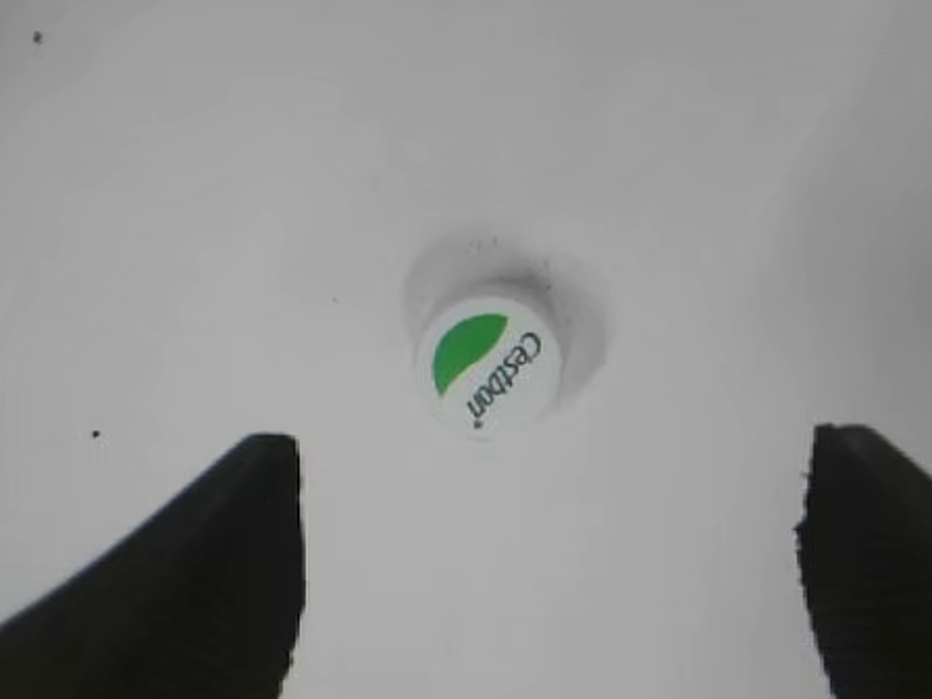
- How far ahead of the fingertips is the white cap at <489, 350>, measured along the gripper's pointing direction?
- 83 millimetres
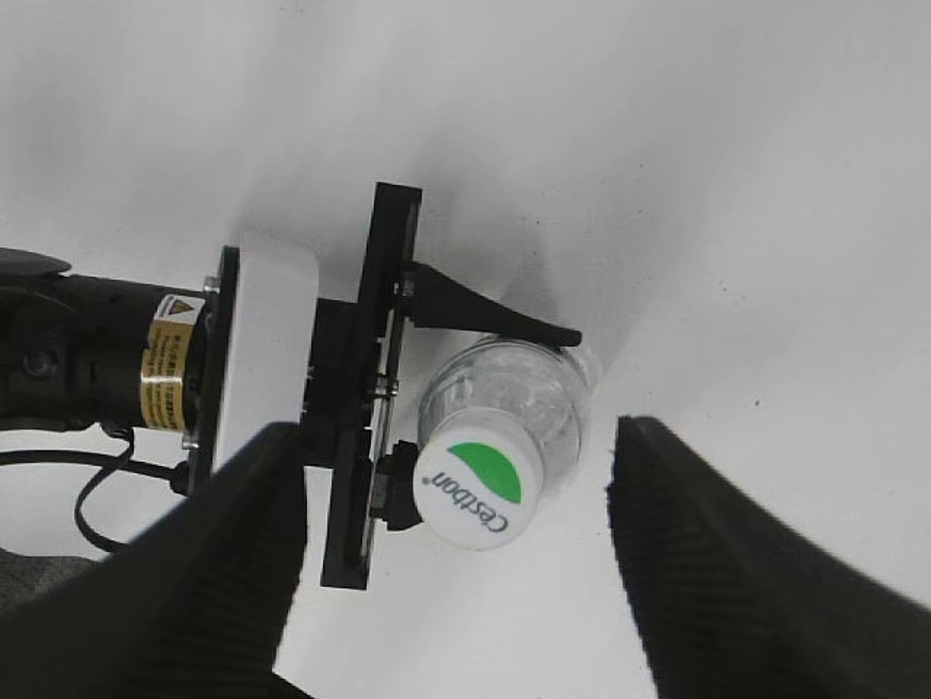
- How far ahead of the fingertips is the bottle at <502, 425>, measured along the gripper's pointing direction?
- 53 millimetres
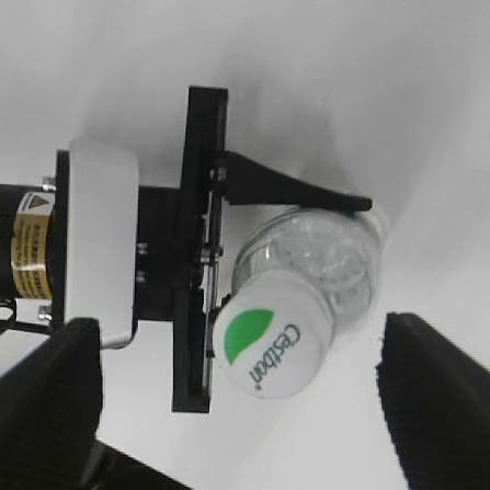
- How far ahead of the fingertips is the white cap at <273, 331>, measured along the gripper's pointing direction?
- 25 millimetres
